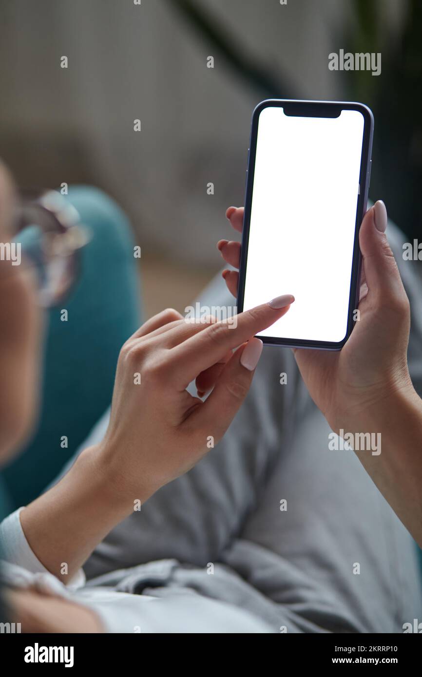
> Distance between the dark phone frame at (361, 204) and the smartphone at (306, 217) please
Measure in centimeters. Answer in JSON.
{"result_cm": 3.4}
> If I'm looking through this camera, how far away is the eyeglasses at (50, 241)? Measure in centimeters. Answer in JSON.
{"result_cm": 54.3}
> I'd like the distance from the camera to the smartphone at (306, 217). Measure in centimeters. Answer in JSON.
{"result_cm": 54.4}
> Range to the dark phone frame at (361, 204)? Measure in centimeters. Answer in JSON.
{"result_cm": 52.8}
